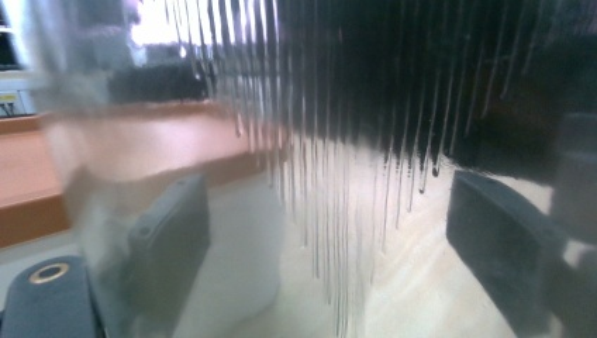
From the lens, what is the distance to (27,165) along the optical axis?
13.6cm

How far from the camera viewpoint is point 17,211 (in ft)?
0.293

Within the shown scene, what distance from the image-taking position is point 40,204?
92mm
